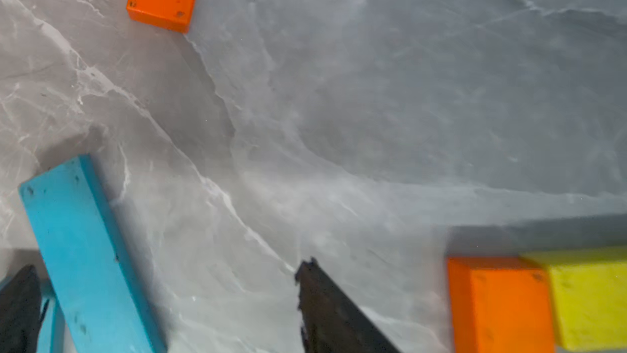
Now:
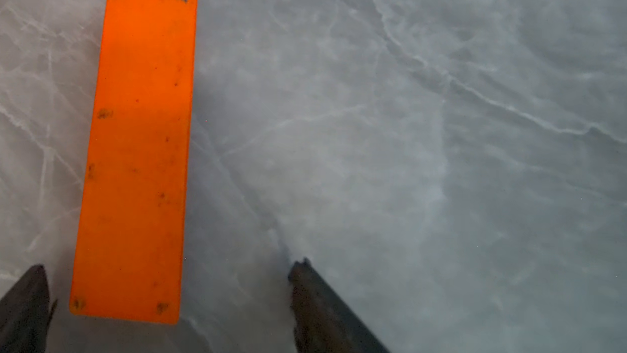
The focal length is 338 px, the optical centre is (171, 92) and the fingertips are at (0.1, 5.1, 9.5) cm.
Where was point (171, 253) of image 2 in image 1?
out of view
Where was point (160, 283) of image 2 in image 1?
[181, 1]
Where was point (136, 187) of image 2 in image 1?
out of view
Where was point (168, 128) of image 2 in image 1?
out of view
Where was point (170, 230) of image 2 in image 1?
out of view
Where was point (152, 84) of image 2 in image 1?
out of view
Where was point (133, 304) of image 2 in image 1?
[163, 9]
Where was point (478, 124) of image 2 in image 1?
out of view
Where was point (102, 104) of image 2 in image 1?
out of view
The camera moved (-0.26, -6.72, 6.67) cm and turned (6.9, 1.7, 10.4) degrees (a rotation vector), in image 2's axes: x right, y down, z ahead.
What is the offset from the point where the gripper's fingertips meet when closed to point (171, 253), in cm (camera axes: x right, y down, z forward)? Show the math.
Match in image 1: out of view, so can't triangulate
Depth by eye ≈ 8.9 cm
Right of the camera ≈ 0.0 cm
Down from the camera ≈ 4.0 cm
Offset = (right, down, depth) - fingertips = (0.0, 4.0, 8.9) - (0.1, 5.1, 9.5) = (-0.1, -1.1, -0.6) cm
Between the fingers? maybe
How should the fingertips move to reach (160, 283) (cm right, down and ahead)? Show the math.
Match in image 1: (181, 1)
Lens distortion: small, but non-square pixels can throw off triangulation
Depth by eye ≈ 8.8 cm
Right of the camera ≈ -0.3 cm
Down from the camera ≈ 4.6 cm
Offset = (right, down, depth) - fingertips = (-0.3, 4.6, 8.8) - (0.1, 5.1, 9.5) = (-0.4, -0.5, -0.7) cm
Between the fingers? yes
